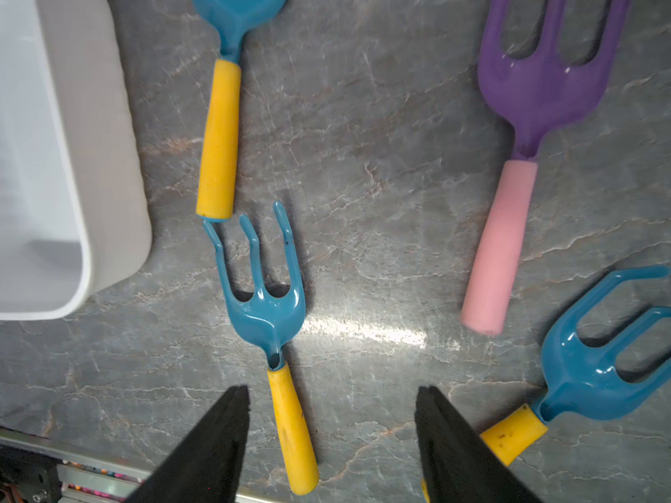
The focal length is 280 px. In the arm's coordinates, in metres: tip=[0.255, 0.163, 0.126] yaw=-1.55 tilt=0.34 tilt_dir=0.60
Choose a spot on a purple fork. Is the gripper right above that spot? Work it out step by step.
Purple fork: at (544, 93)
Going straight down, the gripper lands at: (360, 287)
Offset right in the image ≈ 0.103 m
Offset up in the image ≈ 0.120 m
Image right, in the arm's axes = (cos(yaw), sin(yaw)) = (cos(-1.55), sin(-1.55)) = (0.021, -1.000)
Image up, in the arm's axes = (-sin(yaw), cos(yaw)) = (1.000, 0.021)
Move = offset right * image right + offset up * image up = 0.103 * (0.021, -1.000) + 0.120 * (1.000, 0.021) = (0.122, -0.100) m
New position = tip + move = (0.255, 0.163) + (0.122, -0.100) = (0.377, 0.063) m
Length of the move = sqrt(0.122^2 + (-0.100)^2) = 0.158 m
Lined up (within 0.02 m)? 0.158 >= 0.02, so no
